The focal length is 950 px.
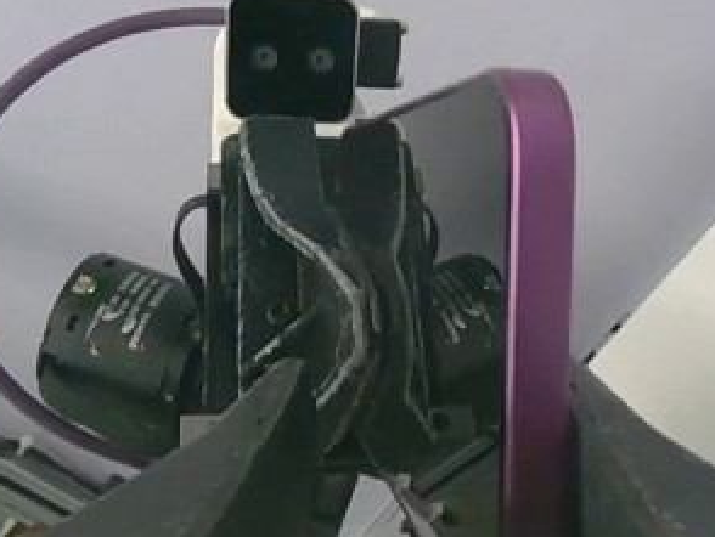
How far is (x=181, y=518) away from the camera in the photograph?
3.41 inches

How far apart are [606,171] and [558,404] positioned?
0.64 metres

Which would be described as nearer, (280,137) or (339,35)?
(280,137)

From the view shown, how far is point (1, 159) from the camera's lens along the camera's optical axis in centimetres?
67.1

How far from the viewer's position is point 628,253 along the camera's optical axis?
74.9 centimetres

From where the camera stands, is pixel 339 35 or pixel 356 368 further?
pixel 339 35

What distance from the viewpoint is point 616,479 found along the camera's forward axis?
0.303 feet

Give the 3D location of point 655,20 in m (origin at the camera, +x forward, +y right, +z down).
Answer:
(0.688, 0.222, -0.185)

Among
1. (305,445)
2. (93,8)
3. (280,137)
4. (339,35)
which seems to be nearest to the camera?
(305,445)

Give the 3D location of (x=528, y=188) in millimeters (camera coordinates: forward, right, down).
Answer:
(106, 19, -9)

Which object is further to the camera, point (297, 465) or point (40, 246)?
point (40, 246)

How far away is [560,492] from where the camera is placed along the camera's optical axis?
0.371 feet

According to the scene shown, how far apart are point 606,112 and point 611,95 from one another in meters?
0.01

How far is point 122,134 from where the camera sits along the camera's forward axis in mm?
670

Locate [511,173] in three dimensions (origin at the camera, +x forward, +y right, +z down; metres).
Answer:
(0.107, 0.018, -0.011)

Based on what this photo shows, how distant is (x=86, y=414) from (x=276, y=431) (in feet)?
0.79

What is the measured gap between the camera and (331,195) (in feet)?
0.80

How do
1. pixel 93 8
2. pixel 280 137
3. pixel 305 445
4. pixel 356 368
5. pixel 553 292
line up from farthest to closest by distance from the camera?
pixel 93 8 > pixel 280 137 > pixel 356 368 > pixel 305 445 > pixel 553 292

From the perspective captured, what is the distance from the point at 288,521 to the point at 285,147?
6.62 inches

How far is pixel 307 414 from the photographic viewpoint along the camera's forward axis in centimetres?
13.3

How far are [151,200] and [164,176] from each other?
2.0 cm

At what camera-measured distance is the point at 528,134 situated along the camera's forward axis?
4.21 inches

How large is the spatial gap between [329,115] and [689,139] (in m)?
0.50
